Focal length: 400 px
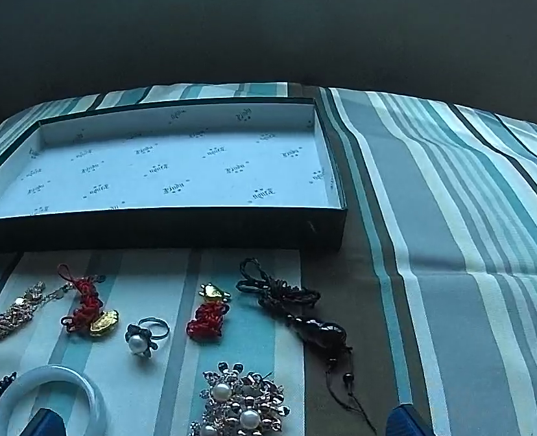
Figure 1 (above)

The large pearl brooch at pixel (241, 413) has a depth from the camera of 167 mm.
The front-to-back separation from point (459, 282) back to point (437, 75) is 575 mm.
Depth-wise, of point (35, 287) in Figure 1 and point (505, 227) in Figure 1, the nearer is point (35, 287) in Figure 1.
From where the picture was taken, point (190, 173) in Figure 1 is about 359 mm away.
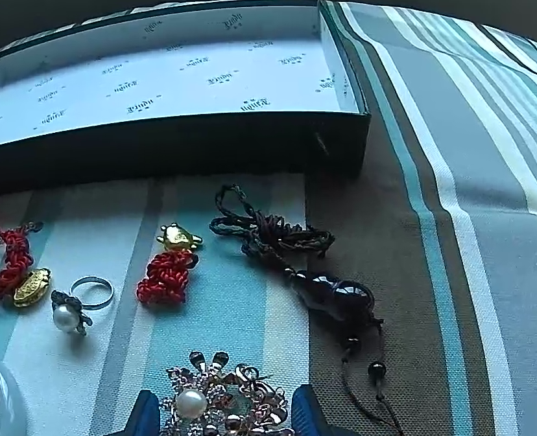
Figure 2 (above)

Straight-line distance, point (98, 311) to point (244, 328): 60 mm.
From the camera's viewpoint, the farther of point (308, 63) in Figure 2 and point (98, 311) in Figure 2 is point (308, 63) in Figure 2.
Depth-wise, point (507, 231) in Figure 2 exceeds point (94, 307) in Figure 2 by 25 mm.
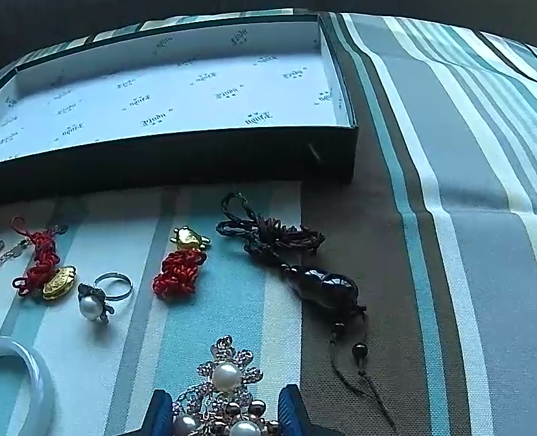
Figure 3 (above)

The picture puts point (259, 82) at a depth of 313 mm.
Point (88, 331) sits 161 mm from the camera.
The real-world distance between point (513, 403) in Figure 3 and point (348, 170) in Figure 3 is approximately 141 mm.
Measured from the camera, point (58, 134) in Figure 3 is 290 mm away.
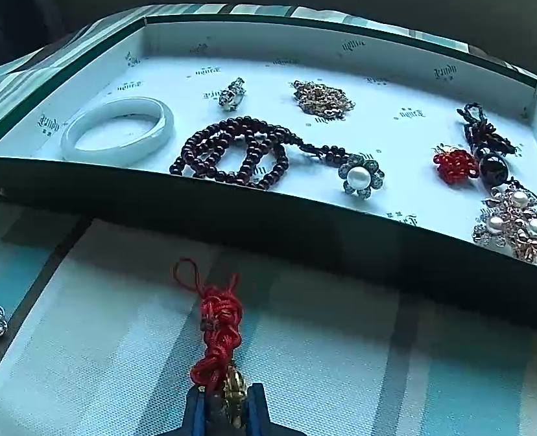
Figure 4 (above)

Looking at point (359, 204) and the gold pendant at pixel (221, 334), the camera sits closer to the gold pendant at pixel (221, 334).
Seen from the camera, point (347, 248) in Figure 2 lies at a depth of 162 mm.
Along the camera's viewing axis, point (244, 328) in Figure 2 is 139 mm out.
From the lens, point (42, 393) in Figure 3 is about 131 mm away.
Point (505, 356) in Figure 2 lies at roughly 126 mm from the camera.
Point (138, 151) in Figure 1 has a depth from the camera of 402 mm.
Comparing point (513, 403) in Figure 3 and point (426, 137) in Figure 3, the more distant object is point (426, 137) in Figure 3.
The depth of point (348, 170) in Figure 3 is 212 mm.
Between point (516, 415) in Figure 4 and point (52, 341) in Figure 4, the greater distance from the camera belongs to point (52, 341) in Figure 4.
